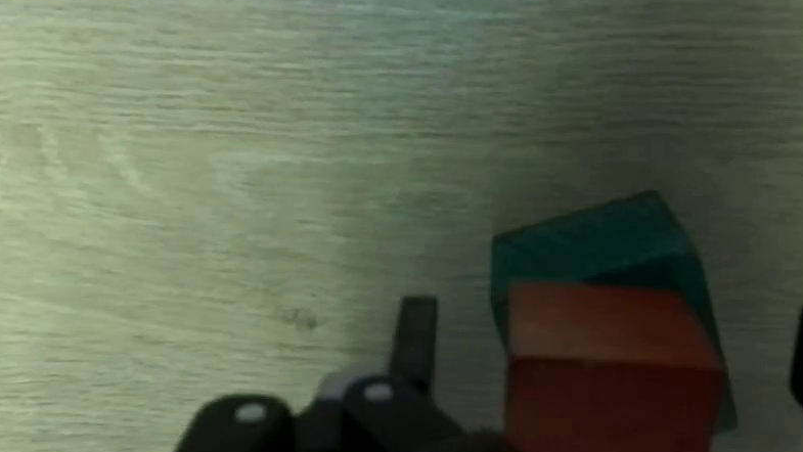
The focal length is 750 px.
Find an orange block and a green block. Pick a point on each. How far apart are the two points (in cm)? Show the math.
Orange block: pixel (616, 411), depth ≈ 14.9 cm
Green block: pixel (575, 244), depth ≈ 19.6 cm
Gap across the image ≈ 3.4 cm
Depth gap = 19.6 - 14.9 = 4.7 cm
Total distance = sqrt(gap across the image^2 + depth gap^2) = sqrt(3.4^2 + 4.7^2) = 5.8 cm
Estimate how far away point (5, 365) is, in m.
0.254
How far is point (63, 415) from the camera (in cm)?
26.1
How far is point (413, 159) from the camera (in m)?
0.222
